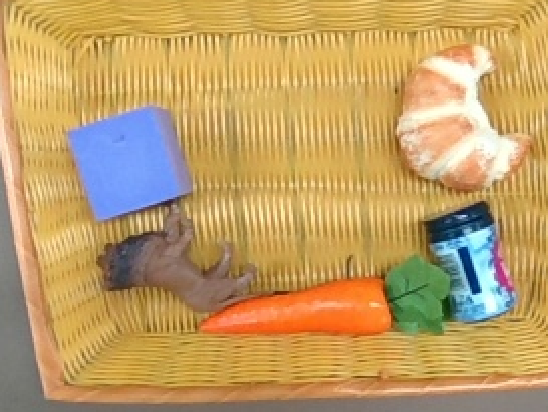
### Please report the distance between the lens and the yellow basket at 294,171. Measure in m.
0.573 meters.

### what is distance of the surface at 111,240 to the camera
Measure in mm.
583 millimeters.

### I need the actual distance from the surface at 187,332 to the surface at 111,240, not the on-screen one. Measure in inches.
3.4 inches.

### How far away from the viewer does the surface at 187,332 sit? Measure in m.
0.582 meters.

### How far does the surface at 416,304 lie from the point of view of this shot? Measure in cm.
53.0 centimeters.

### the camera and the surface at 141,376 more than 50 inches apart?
No.

